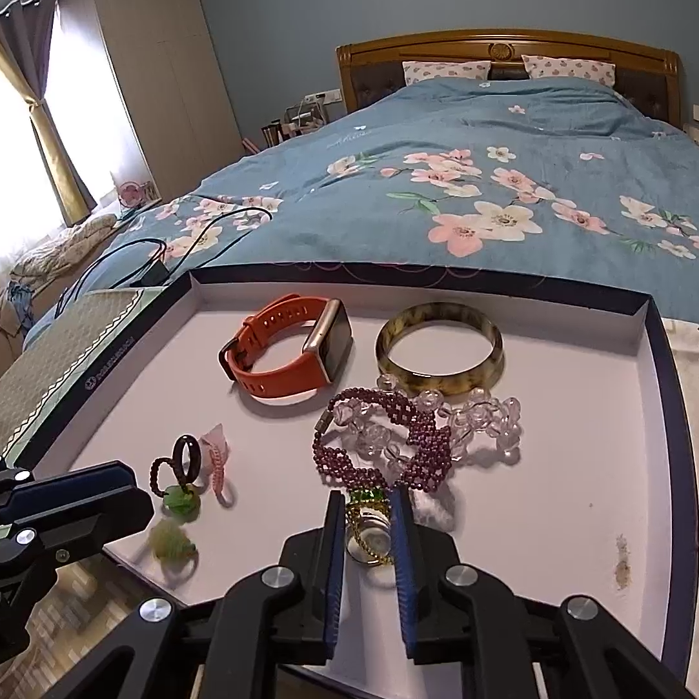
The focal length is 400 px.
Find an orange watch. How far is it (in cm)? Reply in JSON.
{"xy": [324, 352], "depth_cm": 18.1}
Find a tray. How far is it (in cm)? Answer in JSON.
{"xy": [600, 486], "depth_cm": 13.0}
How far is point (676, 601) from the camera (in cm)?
7.8
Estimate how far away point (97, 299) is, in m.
0.36
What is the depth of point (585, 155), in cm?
70.3
